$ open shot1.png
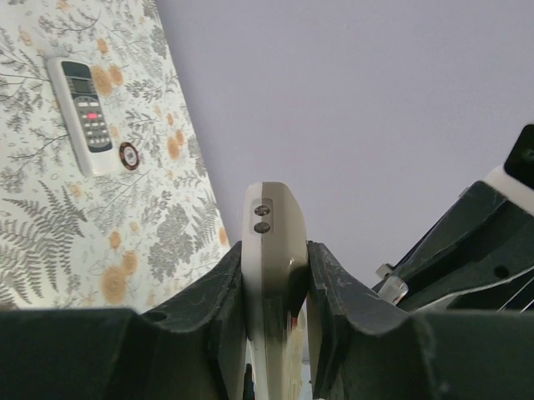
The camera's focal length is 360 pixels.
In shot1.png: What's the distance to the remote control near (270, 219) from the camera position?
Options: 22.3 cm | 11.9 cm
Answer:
11.9 cm
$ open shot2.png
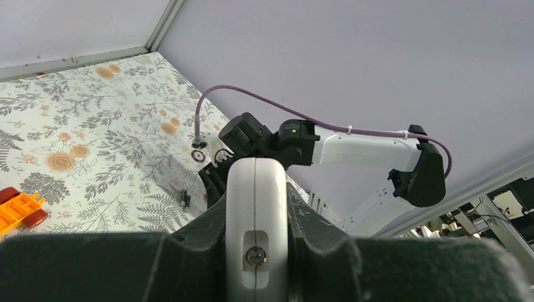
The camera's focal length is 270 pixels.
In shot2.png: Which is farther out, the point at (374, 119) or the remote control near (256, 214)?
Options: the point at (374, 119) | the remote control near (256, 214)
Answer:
the point at (374, 119)
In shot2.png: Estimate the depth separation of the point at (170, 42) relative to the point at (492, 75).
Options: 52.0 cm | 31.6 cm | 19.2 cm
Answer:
19.2 cm
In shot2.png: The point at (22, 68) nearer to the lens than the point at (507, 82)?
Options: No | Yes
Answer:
Yes
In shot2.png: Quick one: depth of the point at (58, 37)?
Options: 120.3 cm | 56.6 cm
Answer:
56.6 cm
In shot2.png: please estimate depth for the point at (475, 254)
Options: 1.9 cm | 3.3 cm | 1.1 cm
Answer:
3.3 cm
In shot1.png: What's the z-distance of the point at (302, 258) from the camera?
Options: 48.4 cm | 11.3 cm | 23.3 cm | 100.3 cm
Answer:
11.3 cm
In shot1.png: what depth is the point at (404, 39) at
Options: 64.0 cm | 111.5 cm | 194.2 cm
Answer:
64.0 cm
